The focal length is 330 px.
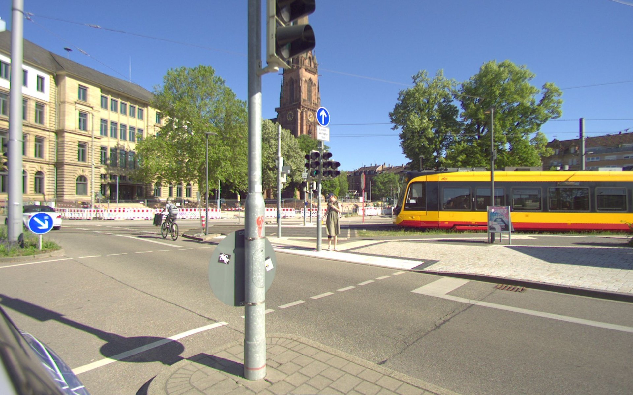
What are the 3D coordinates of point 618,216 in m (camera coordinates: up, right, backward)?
(-1.00, 15.56, -16.67)

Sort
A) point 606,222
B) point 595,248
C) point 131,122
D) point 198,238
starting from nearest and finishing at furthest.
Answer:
1. point 595,248
2. point 198,238
3. point 606,222
4. point 131,122

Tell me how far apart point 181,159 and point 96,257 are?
124 ft

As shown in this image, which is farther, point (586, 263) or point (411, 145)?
point (411, 145)

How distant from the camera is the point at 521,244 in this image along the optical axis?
35.5ft

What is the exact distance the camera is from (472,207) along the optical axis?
1757 centimetres

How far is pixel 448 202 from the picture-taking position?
58.8 ft

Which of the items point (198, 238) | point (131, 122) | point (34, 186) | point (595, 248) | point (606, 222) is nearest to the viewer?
point (595, 248)

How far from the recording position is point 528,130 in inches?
1634

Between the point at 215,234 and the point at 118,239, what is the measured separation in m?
4.55

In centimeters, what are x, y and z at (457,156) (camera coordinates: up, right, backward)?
(531, 1989, -4490)

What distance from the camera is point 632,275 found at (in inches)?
263

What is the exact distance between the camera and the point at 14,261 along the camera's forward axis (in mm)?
8384

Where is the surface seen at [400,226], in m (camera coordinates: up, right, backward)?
(-1.62, 4.95, -18.34)

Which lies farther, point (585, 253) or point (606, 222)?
point (606, 222)

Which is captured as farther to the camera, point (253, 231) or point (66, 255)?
point (253, 231)

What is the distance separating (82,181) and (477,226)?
53.4 metres

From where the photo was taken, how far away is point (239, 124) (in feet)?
7.85

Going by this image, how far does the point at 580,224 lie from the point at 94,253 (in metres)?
21.5

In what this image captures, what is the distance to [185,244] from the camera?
12.9 metres

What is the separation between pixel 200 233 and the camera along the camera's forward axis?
701 inches

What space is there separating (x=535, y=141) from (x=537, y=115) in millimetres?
4540

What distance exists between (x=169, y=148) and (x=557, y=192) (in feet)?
138
